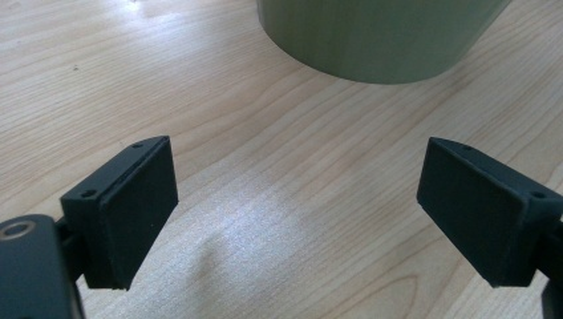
### What margin of depth does pixel (327, 149) have over pixel (445, 213)?
A) 6.8 cm B) 10.7 cm
A)

### what is distance of pixel (0, 142) to the camera
A) 7.6 cm B) 1.9 cm C) 3.8 cm D) 15.0 cm
D)

### Check: pixel (241, 255) nearer than 30 cm to camera?
A) No B) Yes
B)

### depth of pixel (359, 60)
A) 16.9 cm B) 65.2 cm C) 127.9 cm D) 33.2 cm
A)

### How far from pixel (327, 149) is pixel (241, 255)?
A) 7.1 cm B) 3.8 cm
A)

